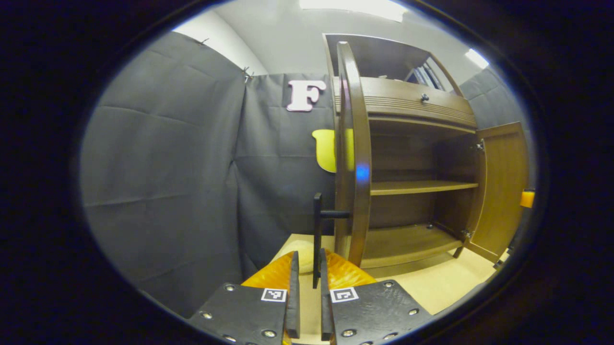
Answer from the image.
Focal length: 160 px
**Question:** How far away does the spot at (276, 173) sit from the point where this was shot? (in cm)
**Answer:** 105.9 centimeters

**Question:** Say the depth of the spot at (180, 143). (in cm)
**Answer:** 57.4 centimeters

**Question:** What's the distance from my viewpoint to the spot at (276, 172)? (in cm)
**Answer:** 105.9 centimeters

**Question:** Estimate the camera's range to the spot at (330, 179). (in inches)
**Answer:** 41.9 inches

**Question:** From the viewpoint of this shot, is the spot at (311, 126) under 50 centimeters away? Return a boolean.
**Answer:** false

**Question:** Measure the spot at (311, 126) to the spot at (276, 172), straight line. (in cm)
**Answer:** 45.4 centimeters

